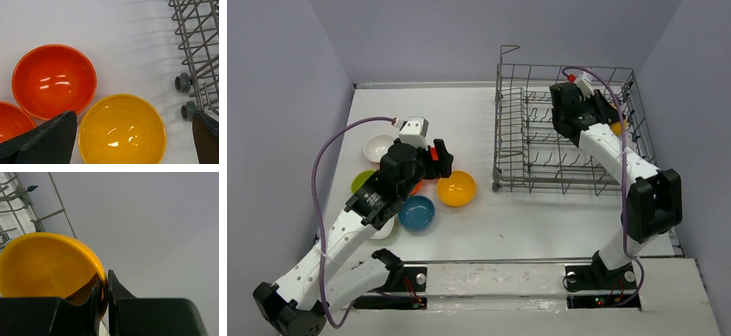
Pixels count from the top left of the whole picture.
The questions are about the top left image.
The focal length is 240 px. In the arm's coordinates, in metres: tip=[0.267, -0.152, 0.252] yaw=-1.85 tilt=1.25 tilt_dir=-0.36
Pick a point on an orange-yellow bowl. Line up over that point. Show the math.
Orange-yellow bowl: at (122, 137)
Where the gripper would land: (103, 148)
Error right in the picture ≈ 0.028 m
Error up in the picture ≈ 0.016 m
Picture right, in the arm's axes = (cos(yaw), sin(yaw)) = (cos(-1.85), sin(-1.85)) = (-0.276, -0.961)
Picture up, in the arm's axes = (-sin(yaw), cos(yaw)) = (0.961, -0.276)
Move = error right × picture right + error up × picture up = 0.028 × (-0.276, -0.961) + 0.016 × (0.961, -0.276) = (0.008, -0.031) m
New position = tip + move = (0.267, -0.152) + (0.008, -0.031) = (0.275, -0.183) m
Distance to move = √(0.008² + (-0.031)²) = 0.032 m
Lined up before moving (within 0.02 m)? 0.032 ≥ 0.02, so no
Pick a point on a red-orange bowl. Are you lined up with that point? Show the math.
Red-orange bowl: at (54, 80)
Where the gripper would land: (103, 148)
Error right in the picture ≈ -0.078 m
Error up in the picture ≈ 0.095 m
Picture right, in the arm's axes = (cos(yaw), sin(yaw)) = (cos(-1.85), sin(-1.85)) = (-0.276, -0.961)
Picture up, in the arm's axes = (-sin(yaw), cos(yaw)) = (0.961, -0.276)
Move = error right × picture right + error up × picture up = -0.078 × (-0.276, -0.961) + 0.095 × (0.961, -0.276) = (0.113, 0.049) m
New position = tip + move = (0.267, -0.152) + (0.113, 0.049) = (0.380, -0.103) m
Distance to move = √(0.113² + 0.049²) = 0.123 m
Lined up (within 0.02 m)? 0.123 ≥ 0.02, so no
